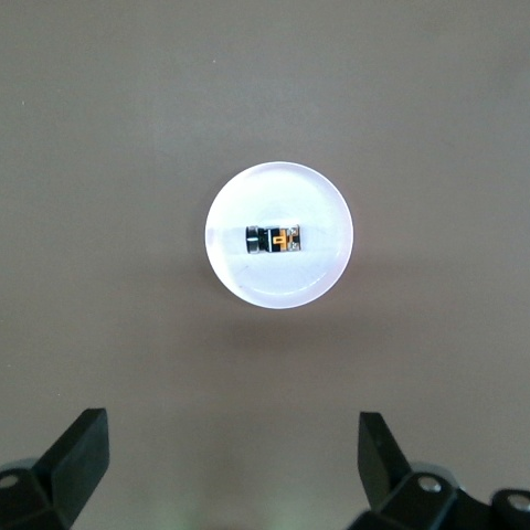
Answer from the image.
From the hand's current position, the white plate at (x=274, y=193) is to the right.
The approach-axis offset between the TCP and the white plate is 0.388 metres.
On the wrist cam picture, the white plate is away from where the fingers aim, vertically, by 0.107 metres up.
